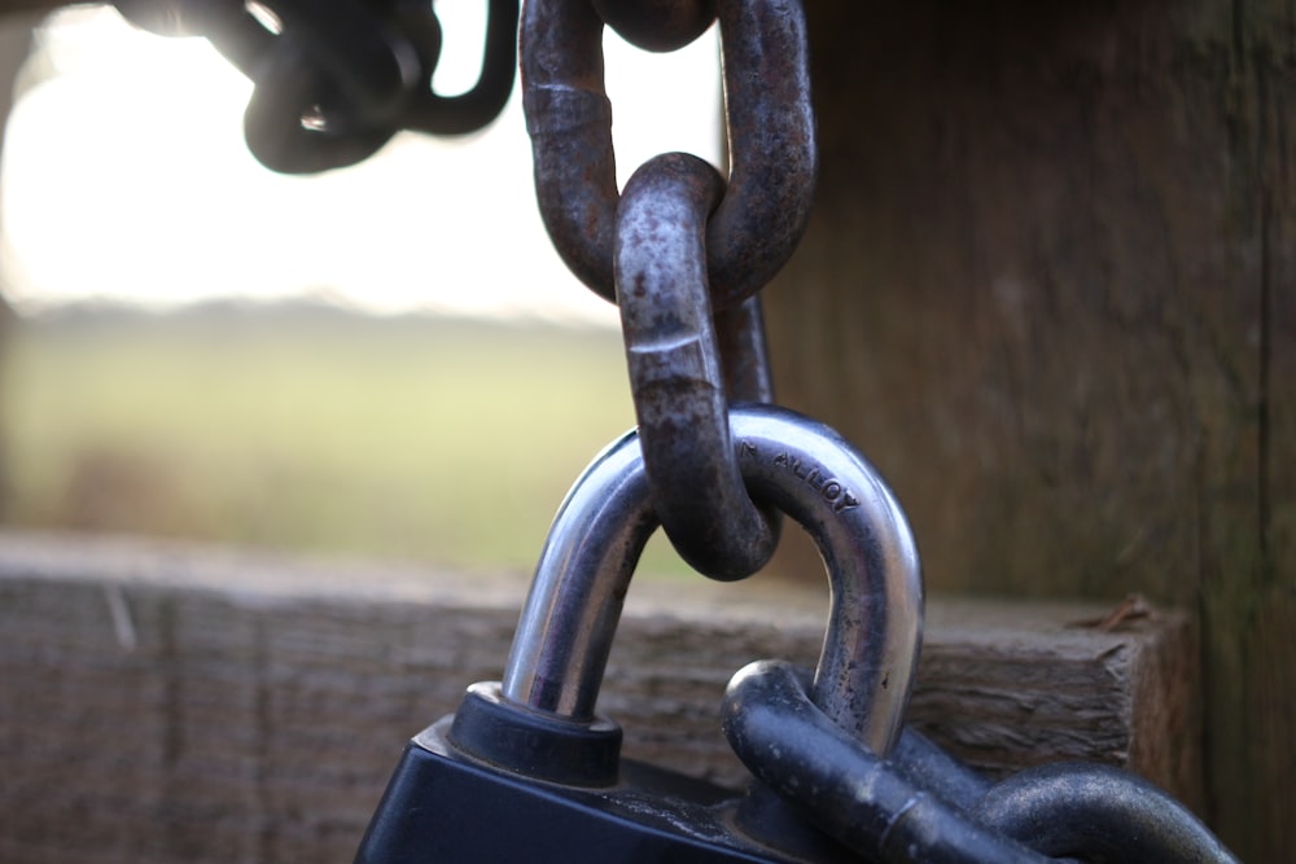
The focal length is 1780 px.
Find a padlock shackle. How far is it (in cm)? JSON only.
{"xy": [771, 479], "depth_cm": 20.8}
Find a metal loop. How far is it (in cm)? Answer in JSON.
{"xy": [682, 371], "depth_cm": 19.4}
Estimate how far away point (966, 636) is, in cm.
24.3
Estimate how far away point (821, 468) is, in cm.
20.7
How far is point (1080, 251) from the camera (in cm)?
26.0
